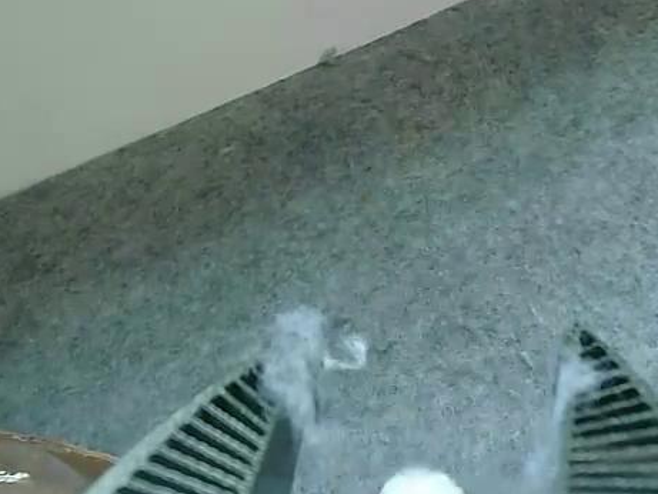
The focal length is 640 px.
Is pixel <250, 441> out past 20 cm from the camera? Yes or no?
no
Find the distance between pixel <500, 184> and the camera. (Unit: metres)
0.362 m
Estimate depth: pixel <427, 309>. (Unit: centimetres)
32.3 cm
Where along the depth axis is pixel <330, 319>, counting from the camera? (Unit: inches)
12.9 in
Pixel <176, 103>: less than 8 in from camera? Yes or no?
no
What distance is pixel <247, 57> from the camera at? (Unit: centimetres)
41.4 cm
